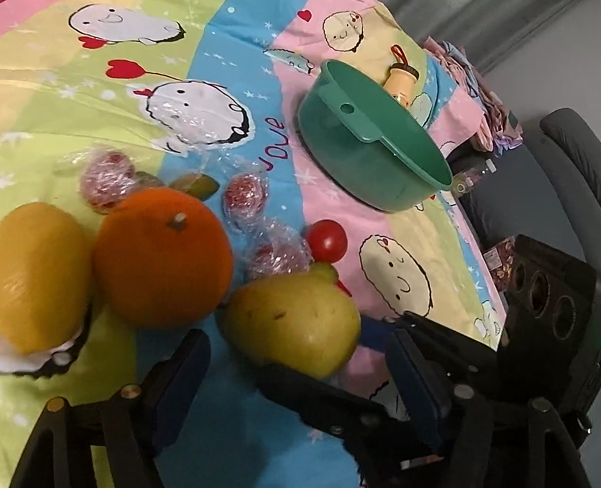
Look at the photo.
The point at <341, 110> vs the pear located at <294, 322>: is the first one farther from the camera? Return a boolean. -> True
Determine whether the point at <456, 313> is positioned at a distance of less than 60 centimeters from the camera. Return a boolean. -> True
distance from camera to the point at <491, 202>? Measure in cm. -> Approximately 70.8 centimeters.
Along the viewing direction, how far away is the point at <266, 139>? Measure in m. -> I'd say 0.260 meters.
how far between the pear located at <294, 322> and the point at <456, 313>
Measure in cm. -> Looks like 27.4 centimeters.
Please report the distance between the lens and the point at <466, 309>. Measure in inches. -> Depth: 12.9 inches.
